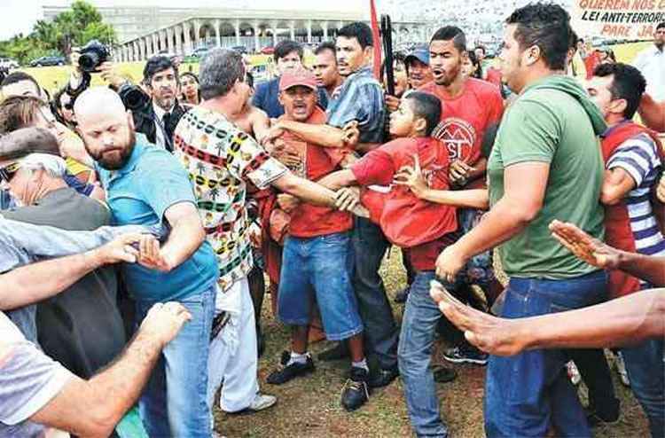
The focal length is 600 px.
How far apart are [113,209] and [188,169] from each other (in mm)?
582

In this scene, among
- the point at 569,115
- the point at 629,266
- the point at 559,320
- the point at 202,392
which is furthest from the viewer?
the point at 202,392

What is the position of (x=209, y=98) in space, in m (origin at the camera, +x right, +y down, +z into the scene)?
(-0.66, -0.65, 3.22)

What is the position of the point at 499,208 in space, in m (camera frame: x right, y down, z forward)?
(0.64, -0.04, 2.30)

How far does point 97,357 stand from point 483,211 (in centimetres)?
221

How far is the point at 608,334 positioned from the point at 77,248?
1809 millimetres

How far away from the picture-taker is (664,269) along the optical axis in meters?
2.02

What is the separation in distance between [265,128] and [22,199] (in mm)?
2011

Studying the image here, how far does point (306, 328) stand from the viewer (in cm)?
422

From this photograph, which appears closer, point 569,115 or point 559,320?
point 559,320

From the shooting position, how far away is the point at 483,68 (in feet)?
32.7

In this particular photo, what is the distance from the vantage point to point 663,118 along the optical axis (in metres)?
4.20

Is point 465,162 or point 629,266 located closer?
point 629,266

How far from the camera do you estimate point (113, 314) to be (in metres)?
2.38

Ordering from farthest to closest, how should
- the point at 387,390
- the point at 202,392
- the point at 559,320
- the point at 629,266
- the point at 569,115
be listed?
the point at 387,390 → the point at 202,392 → the point at 569,115 → the point at 629,266 → the point at 559,320

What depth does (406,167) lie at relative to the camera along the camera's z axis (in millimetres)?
3232

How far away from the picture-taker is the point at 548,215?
2455 millimetres

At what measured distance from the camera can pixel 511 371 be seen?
2494mm

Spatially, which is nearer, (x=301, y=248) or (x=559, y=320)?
(x=559, y=320)

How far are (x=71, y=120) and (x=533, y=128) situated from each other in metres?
3.89

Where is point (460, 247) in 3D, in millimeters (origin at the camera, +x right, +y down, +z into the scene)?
(527, 119, 2459)

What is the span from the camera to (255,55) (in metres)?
51.5

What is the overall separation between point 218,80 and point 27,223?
137 cm
